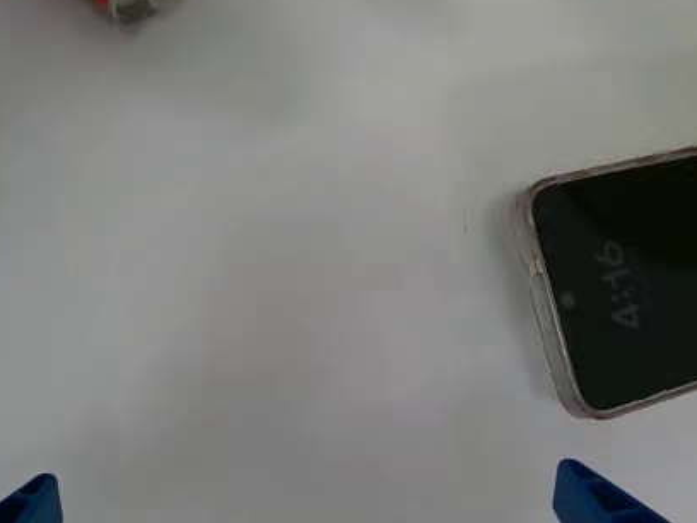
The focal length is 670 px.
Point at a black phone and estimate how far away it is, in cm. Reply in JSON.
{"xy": [627, 284], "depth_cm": 21.9}
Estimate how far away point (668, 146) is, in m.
0.28
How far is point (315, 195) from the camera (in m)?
0.24
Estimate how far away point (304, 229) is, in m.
0.23
